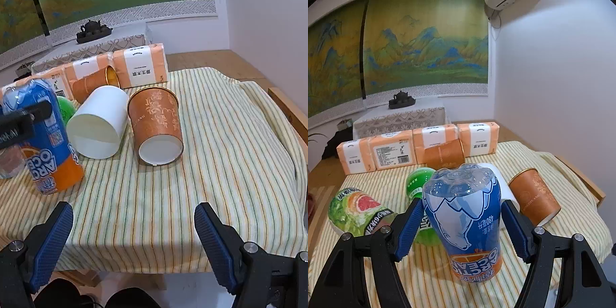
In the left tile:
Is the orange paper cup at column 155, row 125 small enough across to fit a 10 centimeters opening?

Yes.

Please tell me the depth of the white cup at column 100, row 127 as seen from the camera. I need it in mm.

256

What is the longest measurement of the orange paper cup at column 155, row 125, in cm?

10.5

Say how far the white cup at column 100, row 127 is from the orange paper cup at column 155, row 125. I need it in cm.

7.1

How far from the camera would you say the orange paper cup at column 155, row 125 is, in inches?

9.0

